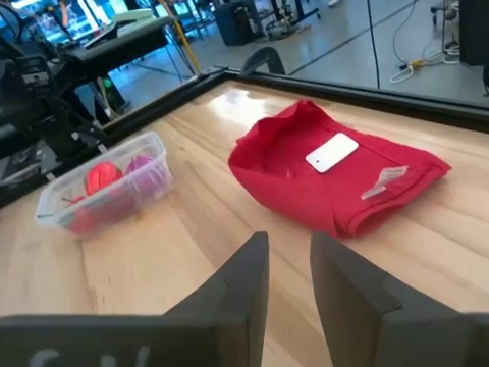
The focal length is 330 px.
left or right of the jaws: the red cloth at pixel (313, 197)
right
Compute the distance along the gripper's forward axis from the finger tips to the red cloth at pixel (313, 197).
17.3 cm
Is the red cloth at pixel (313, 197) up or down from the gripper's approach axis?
down
